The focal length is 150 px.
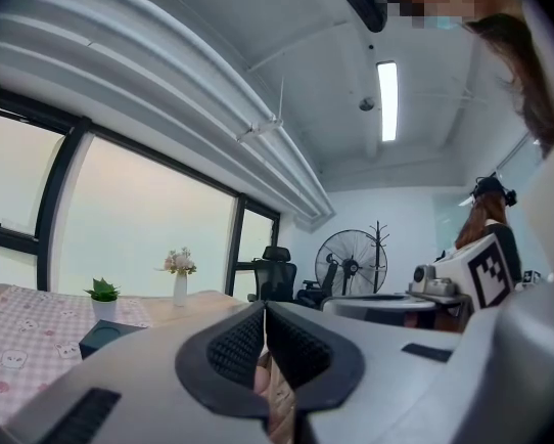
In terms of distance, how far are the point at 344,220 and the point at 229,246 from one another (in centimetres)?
236.1

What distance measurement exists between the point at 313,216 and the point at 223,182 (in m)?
2.253

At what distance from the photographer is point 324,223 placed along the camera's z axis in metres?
3.232

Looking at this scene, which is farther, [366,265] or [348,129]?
[348,129]

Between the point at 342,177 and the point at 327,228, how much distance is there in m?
1.208

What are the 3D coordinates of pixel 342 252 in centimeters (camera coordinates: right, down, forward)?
(71.2, 32.1, 158.7)

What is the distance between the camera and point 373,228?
2.552m

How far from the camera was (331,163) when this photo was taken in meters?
3.478

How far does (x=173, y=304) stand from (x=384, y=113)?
9.176ft

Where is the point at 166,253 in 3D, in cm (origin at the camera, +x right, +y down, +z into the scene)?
(-97.5, 27.4, 115.2)

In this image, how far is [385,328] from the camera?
56 millimetres

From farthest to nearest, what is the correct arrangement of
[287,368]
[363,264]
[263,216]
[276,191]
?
[263,216], [276,191], [363,264], [287,368]

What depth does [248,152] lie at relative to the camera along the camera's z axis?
1.447 m

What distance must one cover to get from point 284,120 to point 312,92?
59.3cm

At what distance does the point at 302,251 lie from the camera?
300.5cm

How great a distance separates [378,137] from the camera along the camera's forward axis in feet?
8.333

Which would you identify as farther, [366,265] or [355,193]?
[355,193]

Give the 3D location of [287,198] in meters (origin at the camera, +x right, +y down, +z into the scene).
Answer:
(0.168, -0.357, 2.374)

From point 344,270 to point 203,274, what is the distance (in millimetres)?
1514

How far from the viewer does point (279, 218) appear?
2.653 meters

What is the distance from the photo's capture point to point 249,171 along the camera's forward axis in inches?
64.40

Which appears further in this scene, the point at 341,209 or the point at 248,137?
the point at 341,209

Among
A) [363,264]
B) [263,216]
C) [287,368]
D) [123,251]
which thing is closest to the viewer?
[287,368]
